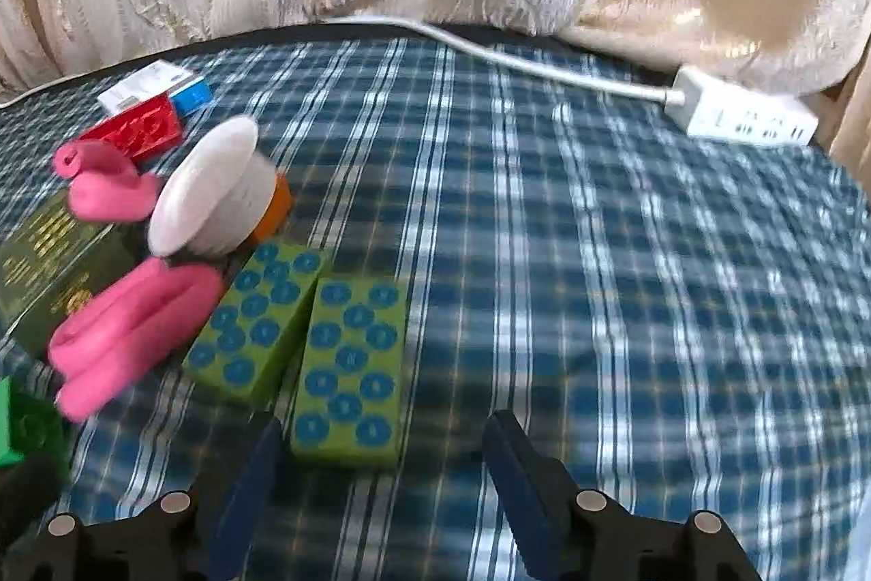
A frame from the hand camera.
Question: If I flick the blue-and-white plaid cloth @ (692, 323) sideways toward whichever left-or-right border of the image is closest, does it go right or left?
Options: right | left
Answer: right

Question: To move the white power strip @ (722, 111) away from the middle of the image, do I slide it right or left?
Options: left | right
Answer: right

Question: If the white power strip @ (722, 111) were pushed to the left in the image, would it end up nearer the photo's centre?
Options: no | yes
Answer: yes

